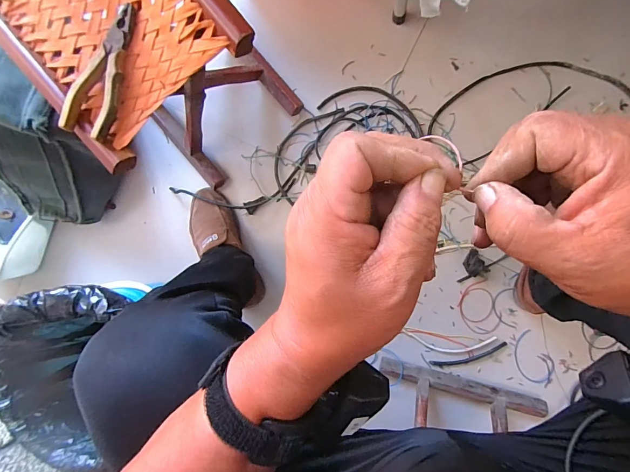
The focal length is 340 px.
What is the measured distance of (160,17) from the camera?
44.1 centimetres

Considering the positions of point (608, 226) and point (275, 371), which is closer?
point (608, 226)

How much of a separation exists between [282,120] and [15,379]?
2.143 ft

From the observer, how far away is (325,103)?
69.1cm

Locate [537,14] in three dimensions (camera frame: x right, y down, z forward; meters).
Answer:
(0.407, -0.402, 0.619)

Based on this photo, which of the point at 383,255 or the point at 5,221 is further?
the point at 5,221

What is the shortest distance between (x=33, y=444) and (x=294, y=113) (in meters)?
0.727

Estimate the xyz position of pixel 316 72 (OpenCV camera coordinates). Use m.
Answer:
(0.006, -0.326, 0.698)

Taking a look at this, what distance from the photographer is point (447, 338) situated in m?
0.667

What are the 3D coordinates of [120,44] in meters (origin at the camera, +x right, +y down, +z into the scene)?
(-0.235, -0.232, 0.439)

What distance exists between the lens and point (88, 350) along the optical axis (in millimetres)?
291

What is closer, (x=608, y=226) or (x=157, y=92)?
(x=608, y=226)

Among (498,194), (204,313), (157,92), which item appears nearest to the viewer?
(498,194)

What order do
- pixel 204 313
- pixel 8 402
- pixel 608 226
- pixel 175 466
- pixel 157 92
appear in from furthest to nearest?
pixel 8 402 > pixel 157 92 > pixel 204 313 > pixel 175 466 > pixel 608 226

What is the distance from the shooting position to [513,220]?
0.154m

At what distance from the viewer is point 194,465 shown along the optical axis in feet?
0.643

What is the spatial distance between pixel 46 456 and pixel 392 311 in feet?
2.354

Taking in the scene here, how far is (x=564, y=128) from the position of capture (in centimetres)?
14.9

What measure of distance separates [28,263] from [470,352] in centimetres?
95.4

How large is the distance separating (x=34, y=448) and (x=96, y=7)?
2.206ft

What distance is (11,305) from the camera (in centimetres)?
54.1

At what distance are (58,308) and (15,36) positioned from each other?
0.368 metres

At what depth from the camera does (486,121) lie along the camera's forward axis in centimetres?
64.4
